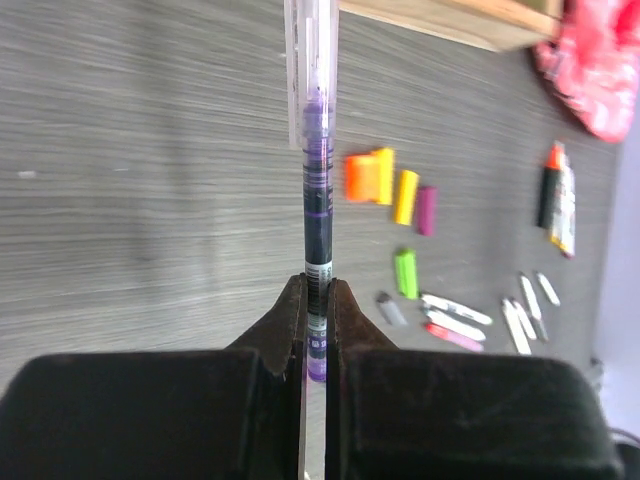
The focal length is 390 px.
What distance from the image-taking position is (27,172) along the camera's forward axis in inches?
6.45

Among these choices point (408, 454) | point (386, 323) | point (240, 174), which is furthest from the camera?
point (386, 323)

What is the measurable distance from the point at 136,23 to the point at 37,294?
0.13 metres

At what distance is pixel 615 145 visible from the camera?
0.65 meters

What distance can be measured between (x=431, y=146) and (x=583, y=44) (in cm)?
21.6

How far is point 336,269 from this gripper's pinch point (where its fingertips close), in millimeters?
133

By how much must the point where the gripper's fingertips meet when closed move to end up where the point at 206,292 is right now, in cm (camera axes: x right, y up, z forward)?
(-6.2, -1.2, 7.2)

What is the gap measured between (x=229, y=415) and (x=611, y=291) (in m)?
0.87

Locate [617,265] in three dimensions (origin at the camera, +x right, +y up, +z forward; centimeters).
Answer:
(53.3, -4.3, 69.6)

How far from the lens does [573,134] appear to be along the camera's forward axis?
52.8 centimetres

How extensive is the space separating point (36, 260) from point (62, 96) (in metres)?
0.07

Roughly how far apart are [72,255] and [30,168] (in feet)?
0.13

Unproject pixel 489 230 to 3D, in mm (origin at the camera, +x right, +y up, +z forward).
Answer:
(179, 12, 415)

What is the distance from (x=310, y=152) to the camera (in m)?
0.11

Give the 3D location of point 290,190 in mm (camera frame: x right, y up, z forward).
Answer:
(-19, 32, 250)

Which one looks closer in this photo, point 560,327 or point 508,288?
point 508,288

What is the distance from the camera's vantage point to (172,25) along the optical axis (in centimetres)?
19.3

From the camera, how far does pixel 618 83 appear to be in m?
0.50

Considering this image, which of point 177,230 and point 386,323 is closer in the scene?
point 177,230

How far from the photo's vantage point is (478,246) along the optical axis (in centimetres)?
40.4

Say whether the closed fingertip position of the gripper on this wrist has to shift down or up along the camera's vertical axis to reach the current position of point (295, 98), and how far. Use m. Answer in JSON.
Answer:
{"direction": "up", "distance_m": 0.055}

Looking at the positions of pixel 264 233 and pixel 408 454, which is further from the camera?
pixel 264 233

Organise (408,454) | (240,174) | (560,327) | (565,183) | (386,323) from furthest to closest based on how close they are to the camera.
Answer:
(560,327) > (565,183) > (386,323) > (240,174) > (408,454)

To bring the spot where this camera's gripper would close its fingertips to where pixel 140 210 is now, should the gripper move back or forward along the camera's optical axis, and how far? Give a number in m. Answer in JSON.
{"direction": "forward", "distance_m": 0.045}

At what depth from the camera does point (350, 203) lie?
28.4 centimetres

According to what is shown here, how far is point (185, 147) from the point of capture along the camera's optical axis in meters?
0.20

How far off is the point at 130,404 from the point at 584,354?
821 millimetres
